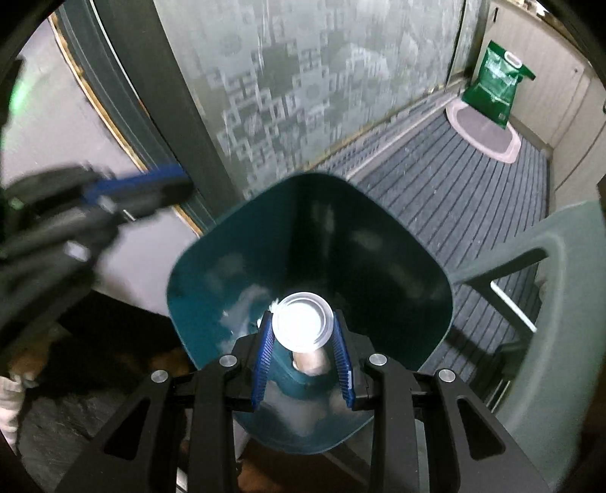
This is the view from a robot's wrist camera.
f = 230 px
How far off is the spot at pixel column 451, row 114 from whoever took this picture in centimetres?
68.4 cm

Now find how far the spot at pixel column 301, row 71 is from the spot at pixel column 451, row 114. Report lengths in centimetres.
83.2 cm

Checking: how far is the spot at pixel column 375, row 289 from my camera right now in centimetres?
31.8 cm

